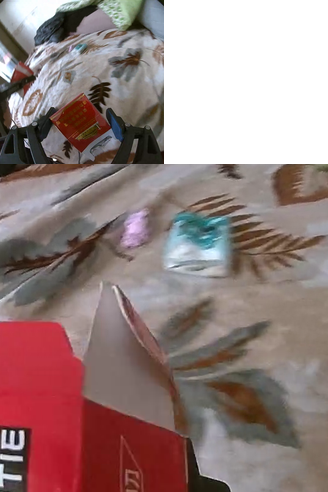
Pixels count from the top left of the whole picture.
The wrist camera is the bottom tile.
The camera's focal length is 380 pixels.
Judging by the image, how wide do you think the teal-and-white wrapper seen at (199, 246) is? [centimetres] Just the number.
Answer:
5.8
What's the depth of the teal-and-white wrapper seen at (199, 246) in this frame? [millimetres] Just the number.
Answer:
312
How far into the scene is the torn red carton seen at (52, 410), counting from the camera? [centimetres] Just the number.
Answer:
7.3
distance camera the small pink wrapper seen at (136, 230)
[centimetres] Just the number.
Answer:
33.5
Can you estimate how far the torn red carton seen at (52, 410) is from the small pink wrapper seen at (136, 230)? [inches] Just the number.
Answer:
11.4
